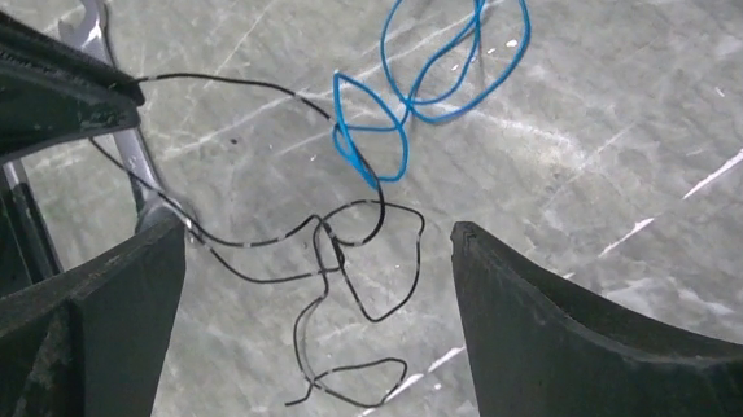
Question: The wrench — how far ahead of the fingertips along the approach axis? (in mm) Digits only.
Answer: 152

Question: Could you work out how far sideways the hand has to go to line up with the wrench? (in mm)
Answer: 122 left

